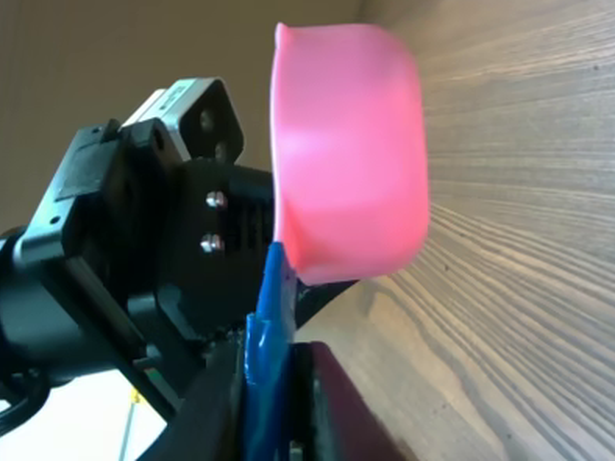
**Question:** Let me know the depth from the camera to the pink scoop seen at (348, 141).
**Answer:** Roughly 11.0 centimetres

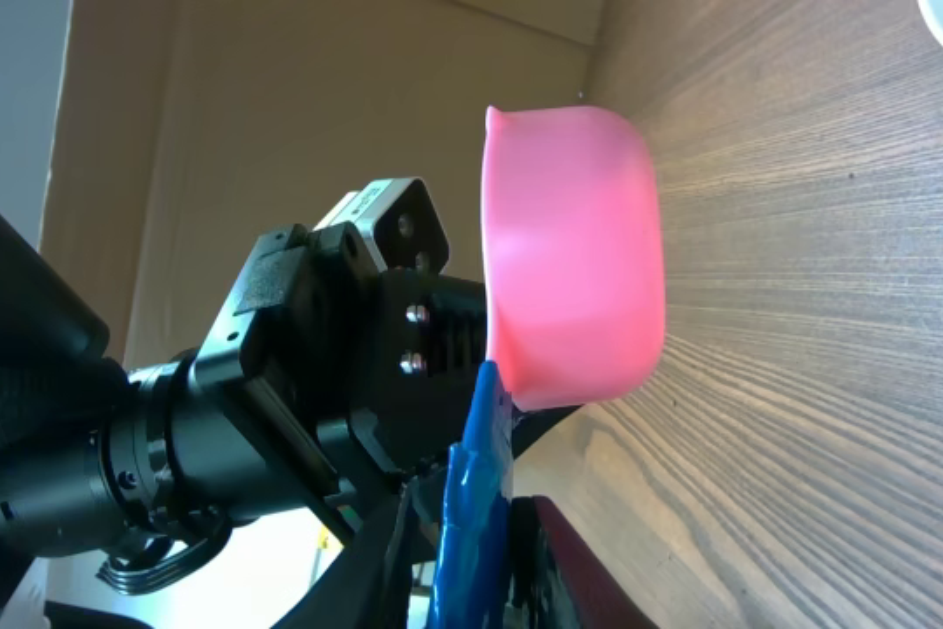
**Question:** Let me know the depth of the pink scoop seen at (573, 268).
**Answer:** Roughly 11.1 centimetres

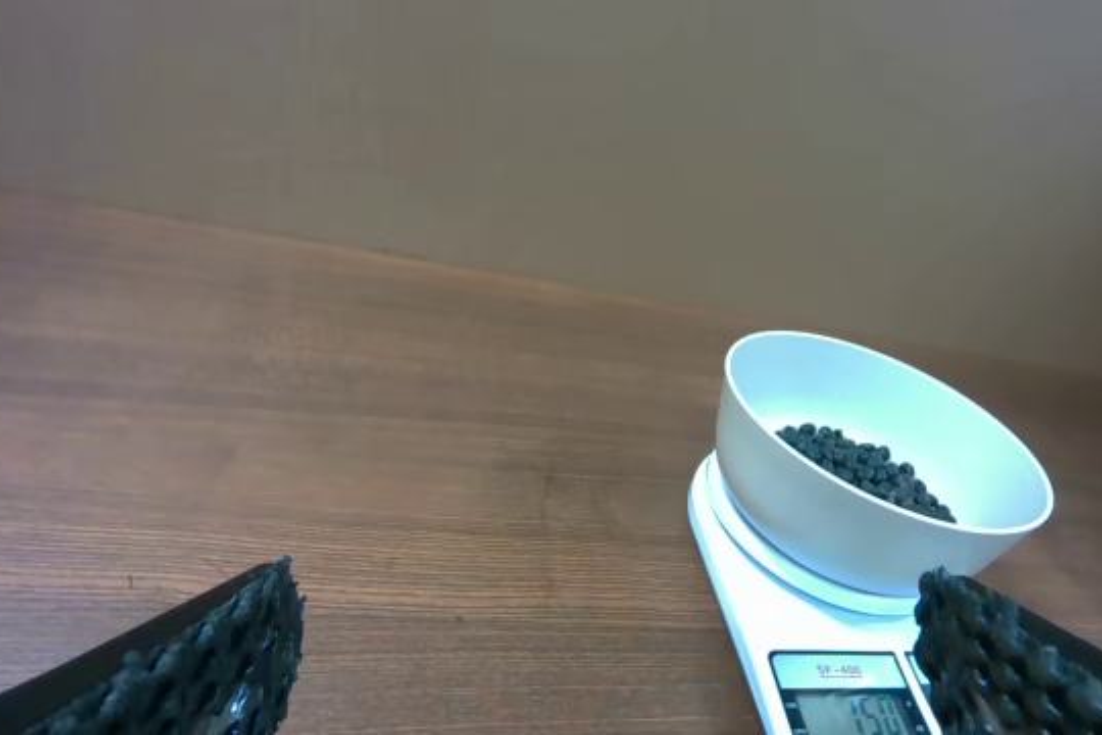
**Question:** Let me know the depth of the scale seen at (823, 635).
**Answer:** Roughly 30.4 centimetres

